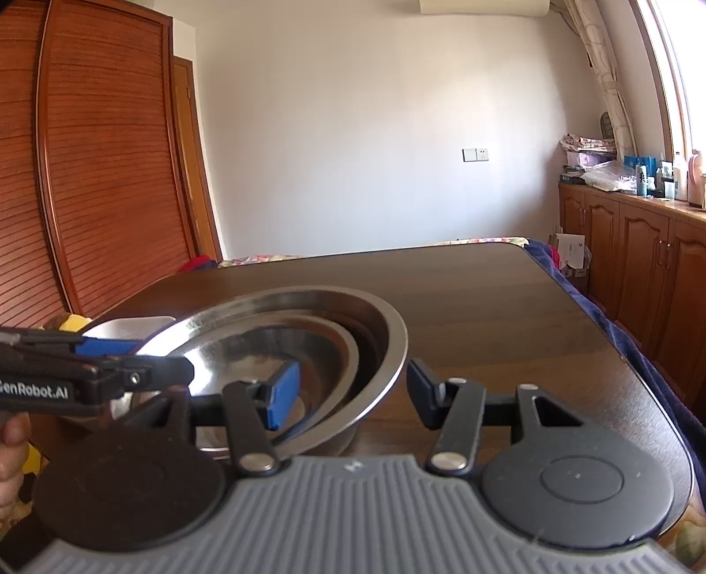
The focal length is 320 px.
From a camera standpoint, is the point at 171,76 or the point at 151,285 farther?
the point at 171,76

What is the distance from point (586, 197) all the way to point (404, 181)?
1.143 metres

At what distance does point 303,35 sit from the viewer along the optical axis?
5.707ft

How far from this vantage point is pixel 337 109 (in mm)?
1918

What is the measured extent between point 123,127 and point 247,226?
1.426 meters

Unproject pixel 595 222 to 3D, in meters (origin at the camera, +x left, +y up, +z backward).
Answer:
(-1.284, 0.368, -1.377)

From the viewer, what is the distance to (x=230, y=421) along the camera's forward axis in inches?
2.80

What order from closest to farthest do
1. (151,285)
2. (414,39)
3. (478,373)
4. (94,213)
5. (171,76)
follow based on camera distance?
(478,373)
(151,285)
(94,213)
(171,76)
(414,39)

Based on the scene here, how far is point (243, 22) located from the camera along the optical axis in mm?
1744

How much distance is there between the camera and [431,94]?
5.826 ft

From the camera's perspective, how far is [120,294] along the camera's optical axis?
0.965 m

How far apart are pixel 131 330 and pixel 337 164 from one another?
6.480 feet

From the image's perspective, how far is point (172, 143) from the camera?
1203 mm

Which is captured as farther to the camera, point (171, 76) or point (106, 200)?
point (171, 76)

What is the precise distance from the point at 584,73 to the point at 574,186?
0.906 metres

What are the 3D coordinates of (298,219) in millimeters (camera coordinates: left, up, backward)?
(399, 505, -2244)

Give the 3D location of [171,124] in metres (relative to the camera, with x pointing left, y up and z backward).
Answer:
(0.832, 0.759, -1.175)

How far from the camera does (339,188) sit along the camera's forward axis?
211.2 cm

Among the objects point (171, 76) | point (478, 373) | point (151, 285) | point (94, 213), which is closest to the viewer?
point (478, 373)

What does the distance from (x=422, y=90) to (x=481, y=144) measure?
0.509 m

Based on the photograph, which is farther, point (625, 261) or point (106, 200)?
point (625, 261)

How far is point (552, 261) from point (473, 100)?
124.5cm

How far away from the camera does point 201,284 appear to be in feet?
1.627
